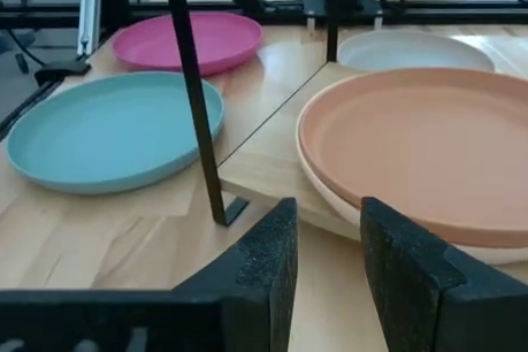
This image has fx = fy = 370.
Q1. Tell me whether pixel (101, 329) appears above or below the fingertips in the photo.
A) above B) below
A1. B

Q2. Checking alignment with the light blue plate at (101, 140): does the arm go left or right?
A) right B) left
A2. B

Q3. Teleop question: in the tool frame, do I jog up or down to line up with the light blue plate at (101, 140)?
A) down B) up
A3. A

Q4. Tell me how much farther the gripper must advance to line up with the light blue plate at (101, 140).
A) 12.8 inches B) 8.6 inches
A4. B

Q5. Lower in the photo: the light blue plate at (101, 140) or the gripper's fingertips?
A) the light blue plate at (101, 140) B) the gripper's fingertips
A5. B

